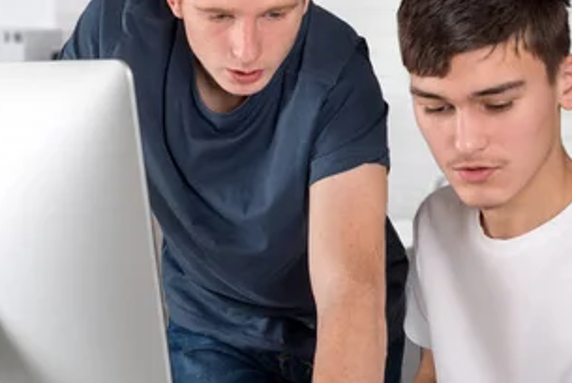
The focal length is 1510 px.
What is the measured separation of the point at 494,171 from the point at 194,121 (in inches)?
15.7

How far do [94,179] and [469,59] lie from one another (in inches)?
16.9

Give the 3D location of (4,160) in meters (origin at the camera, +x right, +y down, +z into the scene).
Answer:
(-0.20, -0.02, 1.09)

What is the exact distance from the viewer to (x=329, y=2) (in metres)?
4.22

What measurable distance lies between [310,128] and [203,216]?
20 cm

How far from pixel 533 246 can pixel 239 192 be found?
38cm

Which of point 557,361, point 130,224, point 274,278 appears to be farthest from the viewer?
point 274,278

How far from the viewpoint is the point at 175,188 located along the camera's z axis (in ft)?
5.42

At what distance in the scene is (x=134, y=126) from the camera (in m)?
1.01

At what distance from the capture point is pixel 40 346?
111cm

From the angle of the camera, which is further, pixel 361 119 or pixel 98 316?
pixel 361 119

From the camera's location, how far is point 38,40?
496cm

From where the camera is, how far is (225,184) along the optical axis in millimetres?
1632

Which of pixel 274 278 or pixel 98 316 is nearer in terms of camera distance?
pixel 98 316

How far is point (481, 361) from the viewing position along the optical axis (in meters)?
1.44

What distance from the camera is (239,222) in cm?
165

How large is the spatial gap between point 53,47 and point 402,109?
1374mm

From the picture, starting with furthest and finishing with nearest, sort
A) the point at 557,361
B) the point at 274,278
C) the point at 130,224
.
the point at 274,278 → the point at 557,361 → the point at 130,224

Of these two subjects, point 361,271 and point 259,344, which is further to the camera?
point 259,344

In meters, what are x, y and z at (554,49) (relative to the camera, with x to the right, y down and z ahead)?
(0.24, -0.13, 1.37)

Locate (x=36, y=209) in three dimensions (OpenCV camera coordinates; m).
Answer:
(-0.18, 0.01, 1.08)

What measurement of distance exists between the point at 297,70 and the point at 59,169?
548 mm

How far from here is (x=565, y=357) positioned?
1.36 metres
